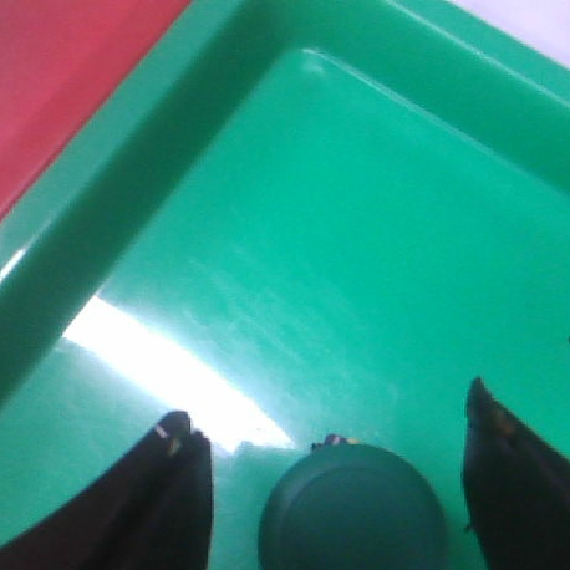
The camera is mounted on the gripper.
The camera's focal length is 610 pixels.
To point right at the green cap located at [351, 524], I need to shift 0.3 cm right and 1.8 cm down.
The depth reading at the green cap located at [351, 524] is 12.5 cm.
